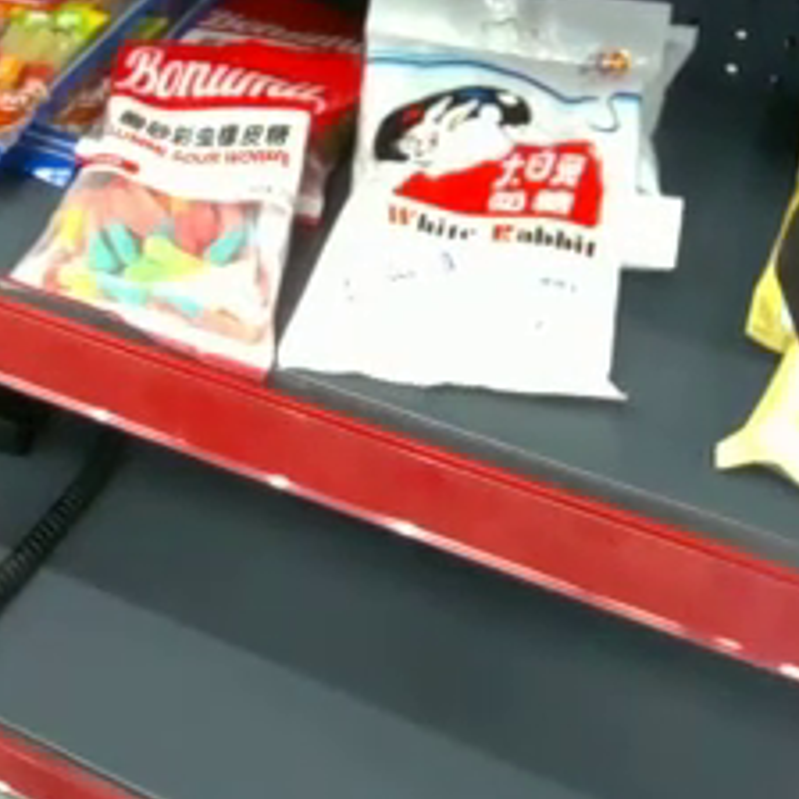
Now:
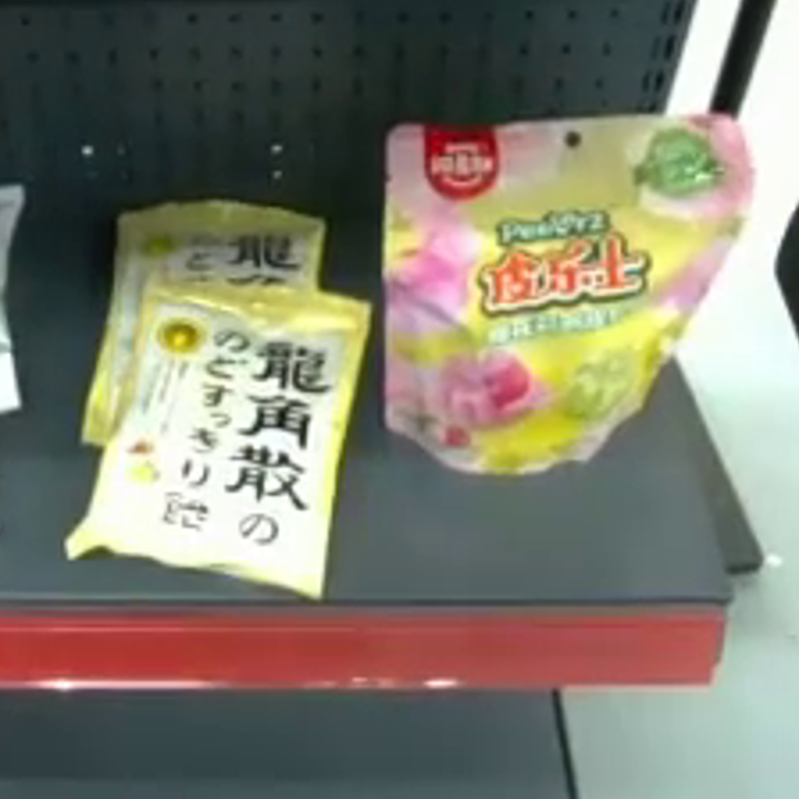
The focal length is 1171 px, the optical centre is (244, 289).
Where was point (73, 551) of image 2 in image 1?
[725, 458]
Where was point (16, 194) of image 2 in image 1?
[686, 36]
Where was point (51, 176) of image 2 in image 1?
[738, 28]
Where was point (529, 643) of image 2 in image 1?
out of view
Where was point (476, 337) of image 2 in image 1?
out of view
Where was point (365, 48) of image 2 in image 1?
out of view
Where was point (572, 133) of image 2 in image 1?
out of view
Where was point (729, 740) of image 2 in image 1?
out of view
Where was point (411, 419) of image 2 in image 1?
out of view
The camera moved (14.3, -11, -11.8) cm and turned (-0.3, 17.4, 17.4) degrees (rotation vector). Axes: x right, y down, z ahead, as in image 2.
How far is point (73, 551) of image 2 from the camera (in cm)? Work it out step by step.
In image 1: (725, 458)
Lens distortion: small
Without the rotation = (725, 458) rotated by (0.3, -17.4, -17.4) degrees = (374, 350)
Disparity in x = 374 - 73 = 301 px
Pixels from centre = 374 - 244 = 130 px
Depth = (focal length * move right - pixels from centre * move ahead) / disparity = (1171 * 14.3 - 130 * (-11.8)) / 301 = (16745.3 - (-1534)) / 301 = 18279.3 / 301 = 60.7 cm
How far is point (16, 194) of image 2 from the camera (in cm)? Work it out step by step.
In image 1: (686, 36)
Lens distortion: small
Without the rotation = (686, 36) rotated by (0.3, -17.4, -17.4) degrees = (227, -19)
Disparity in y = -19 - 194 = -213 px
Pixels from centre = -19 - 289 = -308 px
Depth = (focal length * move down - pixels from centre * move ahead) / disparity = (1171 * (-11) - (-308) * (-11.8)) / (-213) = (-12881 - 3634.4) / (-213) = -16515.4 / (-213) = 77.5 cm
